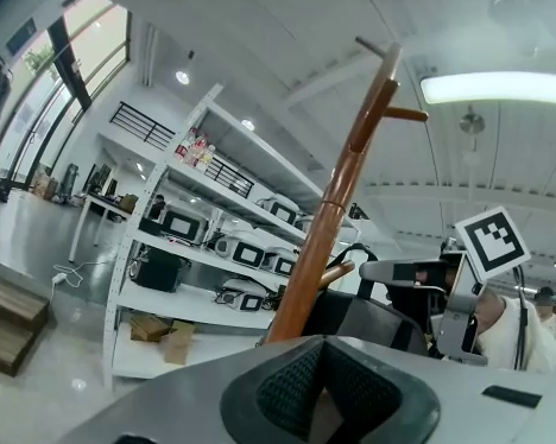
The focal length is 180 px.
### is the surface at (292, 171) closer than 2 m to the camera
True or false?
true

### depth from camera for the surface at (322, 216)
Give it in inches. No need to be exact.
7 in

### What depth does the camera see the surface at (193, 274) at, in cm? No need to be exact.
456 cm

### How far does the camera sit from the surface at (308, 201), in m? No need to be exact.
1.90 m

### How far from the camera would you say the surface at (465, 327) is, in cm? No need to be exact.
10 cm

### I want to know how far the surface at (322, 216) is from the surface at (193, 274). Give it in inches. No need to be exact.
202 in

